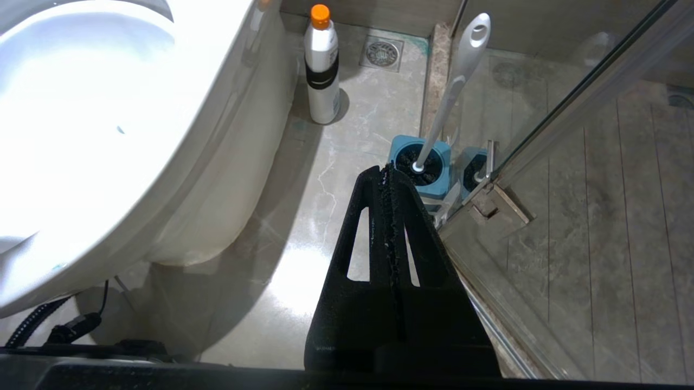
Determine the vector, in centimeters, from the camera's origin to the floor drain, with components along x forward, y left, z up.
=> (91.4, -8.2, 37.7)
